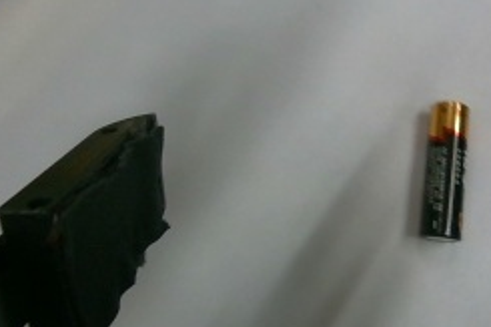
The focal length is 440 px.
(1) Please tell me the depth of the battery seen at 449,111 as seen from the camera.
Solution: About 156 millimetres.
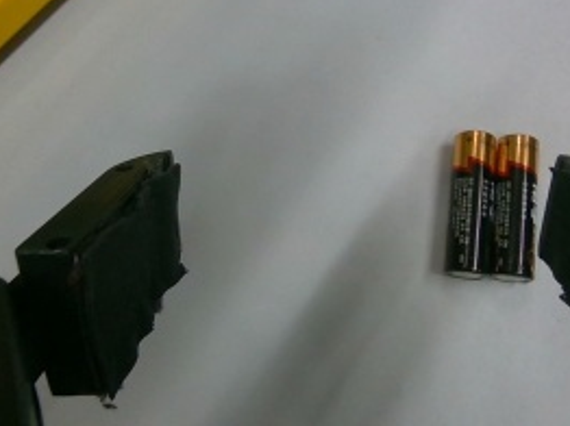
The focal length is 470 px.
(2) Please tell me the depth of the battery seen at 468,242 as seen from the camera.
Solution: About 153 millimetres.
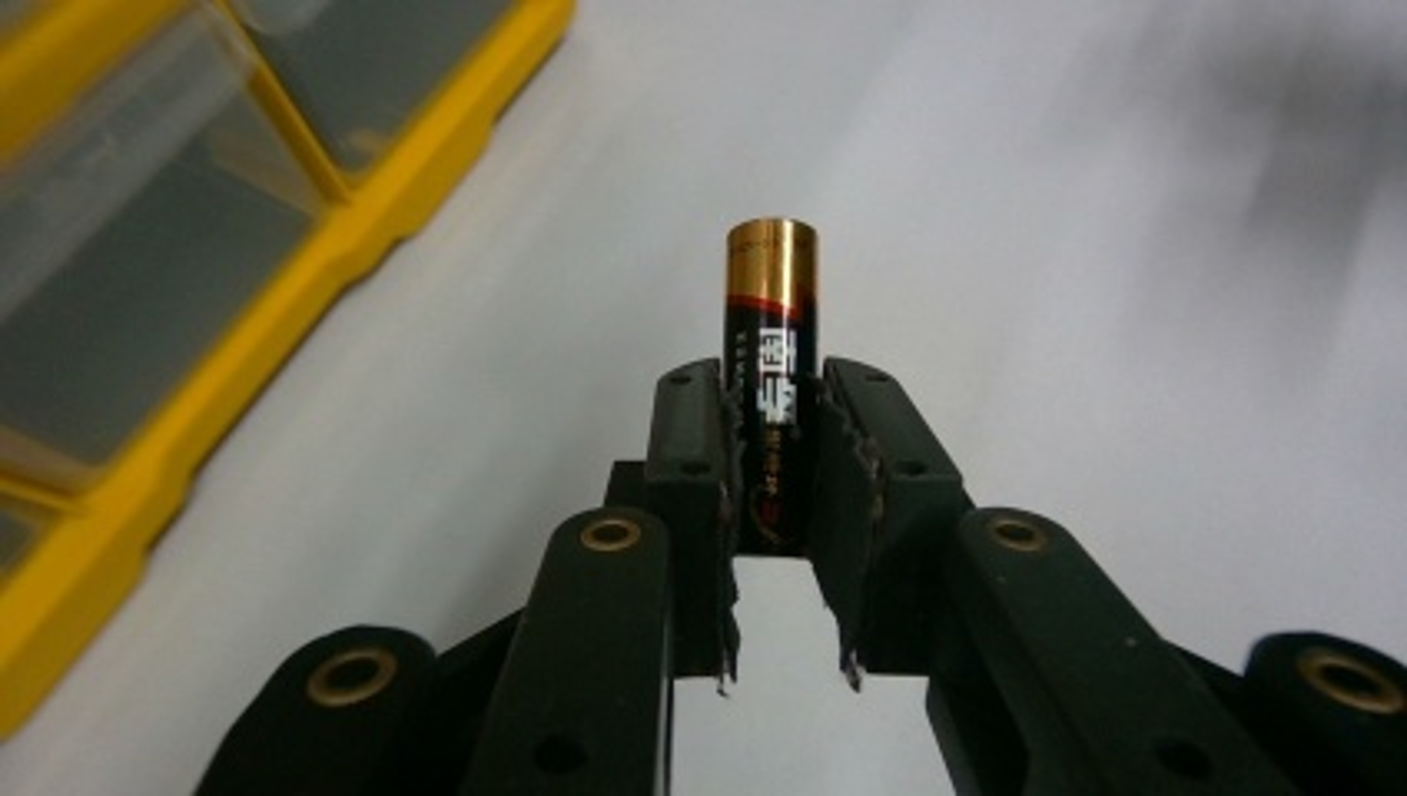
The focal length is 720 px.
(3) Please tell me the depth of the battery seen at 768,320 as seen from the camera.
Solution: About 92 millimetres.
